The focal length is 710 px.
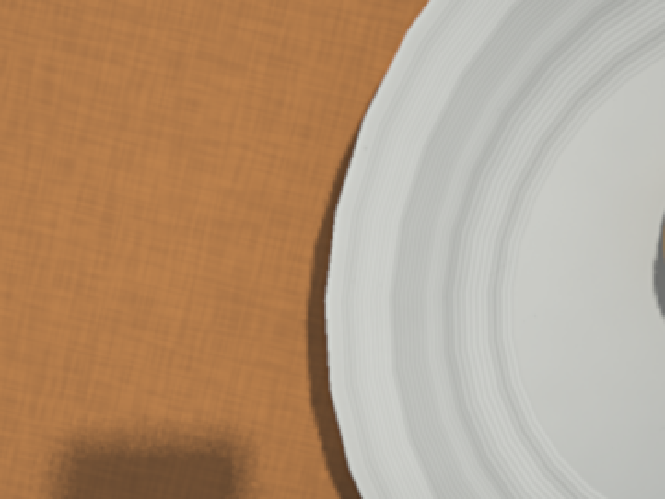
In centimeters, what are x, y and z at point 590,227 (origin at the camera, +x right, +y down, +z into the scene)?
(6.5, -0.5, 19.2)

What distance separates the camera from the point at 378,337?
0.172m

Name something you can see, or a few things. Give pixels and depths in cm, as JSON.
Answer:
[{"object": "plate", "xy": [562, 297], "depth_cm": 19.3}]

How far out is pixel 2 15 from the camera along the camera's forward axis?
0.561 ft

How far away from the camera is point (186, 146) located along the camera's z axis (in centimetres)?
18.0

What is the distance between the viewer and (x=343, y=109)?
0.607 feet

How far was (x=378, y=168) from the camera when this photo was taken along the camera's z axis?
16.5 cm

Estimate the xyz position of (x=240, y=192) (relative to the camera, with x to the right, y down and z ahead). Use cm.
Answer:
(-2.4, -1.5, 18.3)

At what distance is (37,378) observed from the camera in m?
0.181

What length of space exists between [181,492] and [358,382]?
0.206ft

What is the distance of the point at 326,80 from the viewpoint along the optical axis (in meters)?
0.184

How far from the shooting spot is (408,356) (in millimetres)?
177
